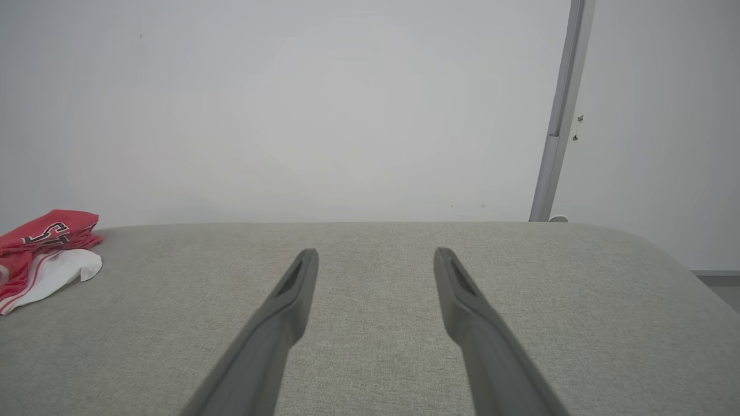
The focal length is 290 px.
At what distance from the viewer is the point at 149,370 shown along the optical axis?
26.3 cm

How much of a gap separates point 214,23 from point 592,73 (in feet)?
2.384

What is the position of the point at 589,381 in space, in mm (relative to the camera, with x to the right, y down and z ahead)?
(177, 139, 223)

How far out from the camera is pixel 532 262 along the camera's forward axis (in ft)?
1.173

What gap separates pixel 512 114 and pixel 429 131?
15.8cm

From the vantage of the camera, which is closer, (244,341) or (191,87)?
(244,341)

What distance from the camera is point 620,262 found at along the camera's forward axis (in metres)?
0.352

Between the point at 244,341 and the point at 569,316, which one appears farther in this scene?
the point at 569,316

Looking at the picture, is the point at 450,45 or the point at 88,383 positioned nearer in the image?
the point at 88,383

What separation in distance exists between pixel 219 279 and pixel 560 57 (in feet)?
2.147

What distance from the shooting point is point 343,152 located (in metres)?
0.602

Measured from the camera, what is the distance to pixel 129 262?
432mm

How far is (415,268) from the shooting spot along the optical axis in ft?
1.161

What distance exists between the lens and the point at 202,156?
629 mm

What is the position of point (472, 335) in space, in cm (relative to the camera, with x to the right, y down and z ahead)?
(2.6, 3.3, 7.3)

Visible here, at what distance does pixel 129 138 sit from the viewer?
0.624 meters

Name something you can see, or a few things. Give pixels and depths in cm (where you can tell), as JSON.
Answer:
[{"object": "slim grey metal pole", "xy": [557, 116], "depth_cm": 58.9}, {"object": "jersey", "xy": [38, 250]}]

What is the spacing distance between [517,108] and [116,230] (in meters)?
0.817
